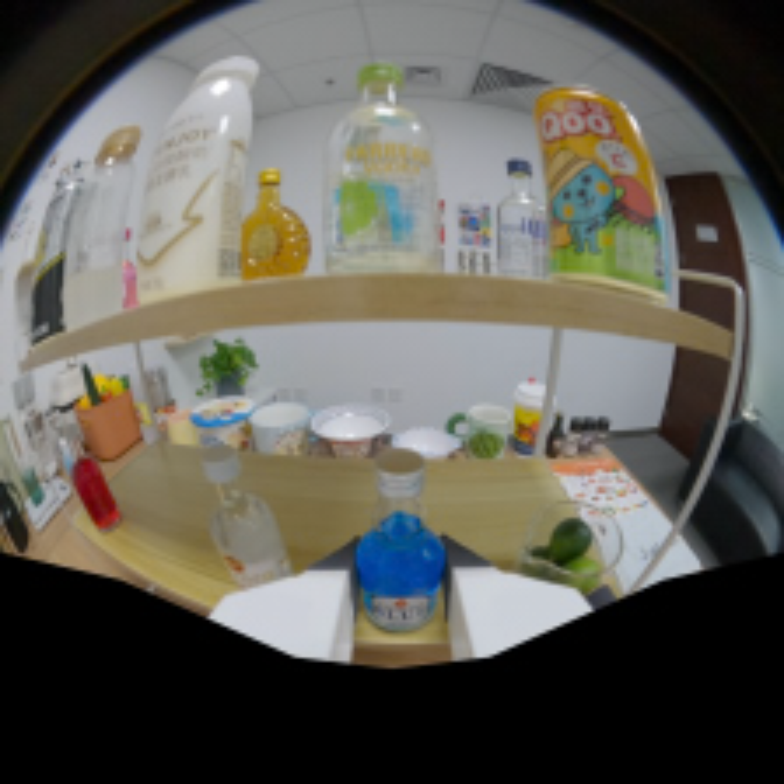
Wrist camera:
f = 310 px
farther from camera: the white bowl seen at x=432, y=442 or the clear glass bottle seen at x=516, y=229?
the white bowl
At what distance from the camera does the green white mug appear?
54.3 centimetres
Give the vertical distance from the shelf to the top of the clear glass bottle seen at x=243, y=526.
9.8 centimetres
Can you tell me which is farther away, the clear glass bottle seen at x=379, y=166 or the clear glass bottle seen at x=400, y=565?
the clear glass bottle seen at x=400, y=565
